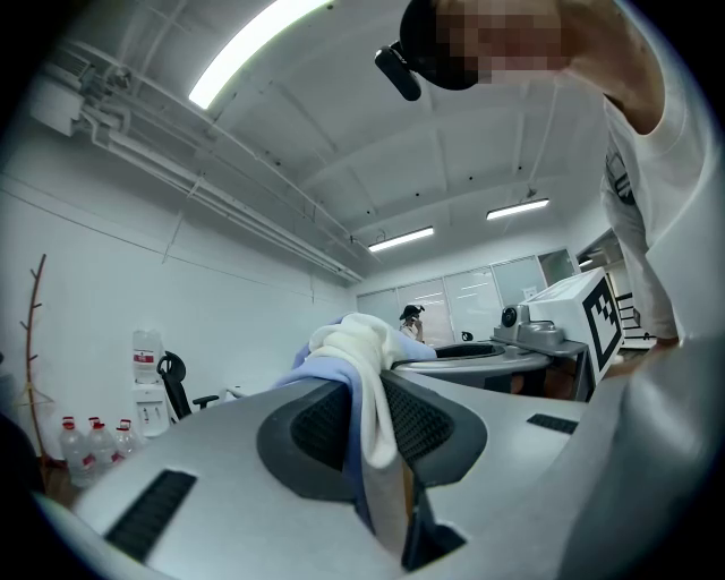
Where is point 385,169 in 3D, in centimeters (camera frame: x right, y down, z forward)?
(34.6, -193.6, 241.7)

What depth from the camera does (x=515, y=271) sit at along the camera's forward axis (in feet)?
9.32

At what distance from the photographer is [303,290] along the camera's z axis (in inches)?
119.14

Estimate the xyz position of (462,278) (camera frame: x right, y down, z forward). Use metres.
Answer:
(2.115, -0.244, 3.381)

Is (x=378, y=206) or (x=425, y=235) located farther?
(x=378, y=206)

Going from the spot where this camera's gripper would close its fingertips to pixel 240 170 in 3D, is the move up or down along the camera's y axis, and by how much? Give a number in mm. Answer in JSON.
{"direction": "up", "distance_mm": 1591}

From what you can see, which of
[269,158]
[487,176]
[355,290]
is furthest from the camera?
[355,290]

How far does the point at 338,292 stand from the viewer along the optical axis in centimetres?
397.6

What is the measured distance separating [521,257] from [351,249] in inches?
149.59

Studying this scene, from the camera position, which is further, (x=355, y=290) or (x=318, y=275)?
(x=355, y=290)

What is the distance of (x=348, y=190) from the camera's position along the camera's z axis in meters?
2.81

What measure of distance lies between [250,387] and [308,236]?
269.4 centimetres

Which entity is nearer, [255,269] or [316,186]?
[255,269]

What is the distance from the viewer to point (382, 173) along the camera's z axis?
8.201 feet

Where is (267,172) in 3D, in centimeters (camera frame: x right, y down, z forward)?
(-144.8, -176.1, 208.7)

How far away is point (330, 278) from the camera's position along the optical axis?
384.0 cm

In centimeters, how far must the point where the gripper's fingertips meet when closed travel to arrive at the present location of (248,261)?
266.8

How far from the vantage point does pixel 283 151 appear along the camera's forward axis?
1900 mm

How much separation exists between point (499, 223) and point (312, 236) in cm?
410.7

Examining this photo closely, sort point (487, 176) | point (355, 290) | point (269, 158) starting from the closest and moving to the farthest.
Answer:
point (269, 158)
point (487, 176)
point (355, 290)

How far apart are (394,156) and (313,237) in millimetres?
2077

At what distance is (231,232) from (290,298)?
4.434 ft

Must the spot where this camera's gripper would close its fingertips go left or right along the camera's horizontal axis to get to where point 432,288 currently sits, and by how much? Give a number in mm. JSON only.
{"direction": "right", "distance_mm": 1490}

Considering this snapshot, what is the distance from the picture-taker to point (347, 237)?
12.557 feet

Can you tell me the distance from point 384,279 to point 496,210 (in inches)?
108.06

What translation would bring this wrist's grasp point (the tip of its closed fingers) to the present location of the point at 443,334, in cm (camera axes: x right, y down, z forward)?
(164.9, 89.6, 322.6)

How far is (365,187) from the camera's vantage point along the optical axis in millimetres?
2758
